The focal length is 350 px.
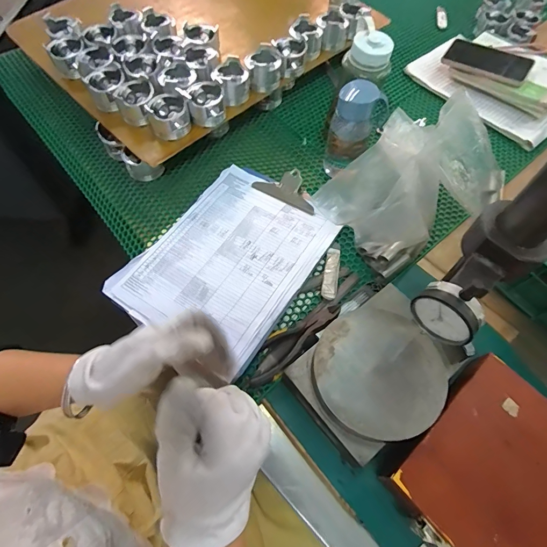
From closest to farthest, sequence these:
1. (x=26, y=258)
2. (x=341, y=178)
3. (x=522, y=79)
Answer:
(x=341, y=178), (x=522, y=79), (x=26, y=258)

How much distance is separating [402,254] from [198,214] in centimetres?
32.9

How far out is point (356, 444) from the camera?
37.9cm

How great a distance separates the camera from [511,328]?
505 millimetres

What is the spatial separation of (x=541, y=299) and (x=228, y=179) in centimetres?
50.4

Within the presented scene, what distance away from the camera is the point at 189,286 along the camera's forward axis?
506mm

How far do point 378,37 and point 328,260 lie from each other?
1.121 ft

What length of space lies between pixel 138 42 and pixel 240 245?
1.446 ft

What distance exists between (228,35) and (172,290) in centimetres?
55.6

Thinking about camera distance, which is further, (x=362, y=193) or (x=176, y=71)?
(x=176, y=71)

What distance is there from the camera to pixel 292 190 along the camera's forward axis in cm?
58.3

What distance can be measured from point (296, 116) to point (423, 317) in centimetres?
54.3

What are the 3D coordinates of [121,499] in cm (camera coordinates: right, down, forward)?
(-17.5, 26.0, 40.1)

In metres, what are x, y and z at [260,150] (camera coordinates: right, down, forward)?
(-0.026, -0.241, 0.684)

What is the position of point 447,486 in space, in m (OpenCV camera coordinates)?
(0.182, 0.223, 0.365)

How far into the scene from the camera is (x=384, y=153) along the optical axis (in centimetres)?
41.5

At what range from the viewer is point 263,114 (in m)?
0.708

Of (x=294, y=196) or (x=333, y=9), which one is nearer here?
(x=294, y=196)

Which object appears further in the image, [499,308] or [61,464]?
[499,308]

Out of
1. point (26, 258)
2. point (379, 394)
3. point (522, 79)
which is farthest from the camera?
point (26, 258)

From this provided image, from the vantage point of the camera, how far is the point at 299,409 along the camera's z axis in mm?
444

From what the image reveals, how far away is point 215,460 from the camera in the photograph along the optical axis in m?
0.233

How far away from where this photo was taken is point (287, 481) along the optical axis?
16.47 inches
